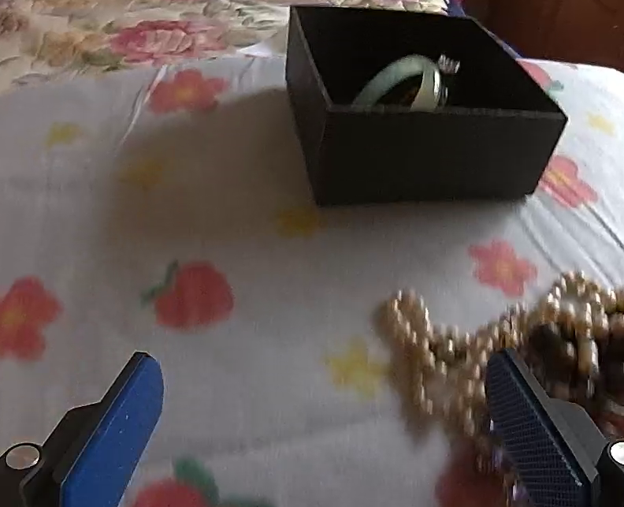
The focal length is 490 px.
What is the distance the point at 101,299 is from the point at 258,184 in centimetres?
9.9

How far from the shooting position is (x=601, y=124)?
33.1cm

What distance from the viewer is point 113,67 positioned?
0.825 m

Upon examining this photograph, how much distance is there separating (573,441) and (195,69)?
1.048 feet

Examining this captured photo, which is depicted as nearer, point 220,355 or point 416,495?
point 416,495

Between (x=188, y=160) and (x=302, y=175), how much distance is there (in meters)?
0.062

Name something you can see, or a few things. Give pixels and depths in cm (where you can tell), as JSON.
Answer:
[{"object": "open black box", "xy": [429, 158], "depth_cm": 21.9}, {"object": "pale green bangle", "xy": [394, 75]}, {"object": "flower-print bedsheet", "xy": [248, 260], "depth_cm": 20.9}, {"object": "floral quilt", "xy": [138, 31], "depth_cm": 96.6}]

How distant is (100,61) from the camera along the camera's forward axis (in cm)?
84.9

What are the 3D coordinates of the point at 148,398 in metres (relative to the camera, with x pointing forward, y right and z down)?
(0.108, -0.039, 0.035)

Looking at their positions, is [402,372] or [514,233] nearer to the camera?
[402,372]

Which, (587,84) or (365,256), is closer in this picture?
(365,256)

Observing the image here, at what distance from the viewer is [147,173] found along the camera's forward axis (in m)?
0.241

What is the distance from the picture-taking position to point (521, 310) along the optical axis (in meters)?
0.200

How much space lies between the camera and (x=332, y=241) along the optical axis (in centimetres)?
22.1

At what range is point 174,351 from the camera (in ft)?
0.576

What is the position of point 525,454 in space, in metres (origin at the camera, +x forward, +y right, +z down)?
(0.089, 0.044, 0.043)

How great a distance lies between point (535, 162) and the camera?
23.3 centimetres

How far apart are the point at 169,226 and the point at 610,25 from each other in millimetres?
1588
